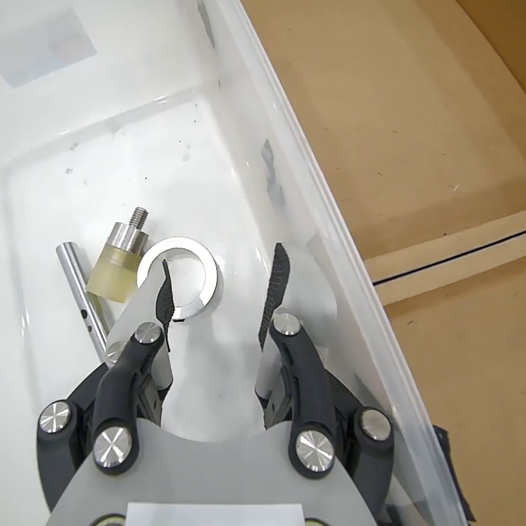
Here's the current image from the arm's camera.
the threaded stud physical width (cm): 2
length of the threaded stud (cm): 6
distance between the threaded stud seen at x=117, y=257 and the slim rod seen at x=75, y=281 (cm): 4
